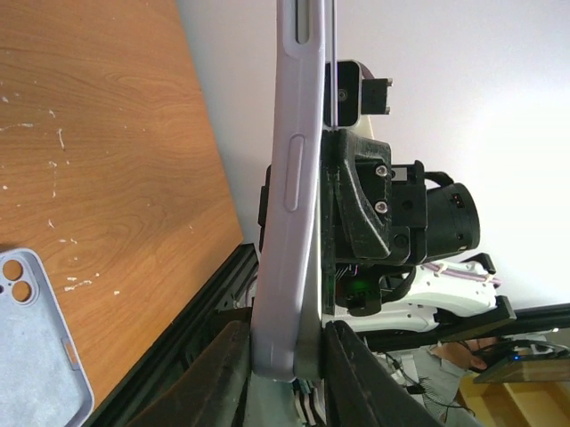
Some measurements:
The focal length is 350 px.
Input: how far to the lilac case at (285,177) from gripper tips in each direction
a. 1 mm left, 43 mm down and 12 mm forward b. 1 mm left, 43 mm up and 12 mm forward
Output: b
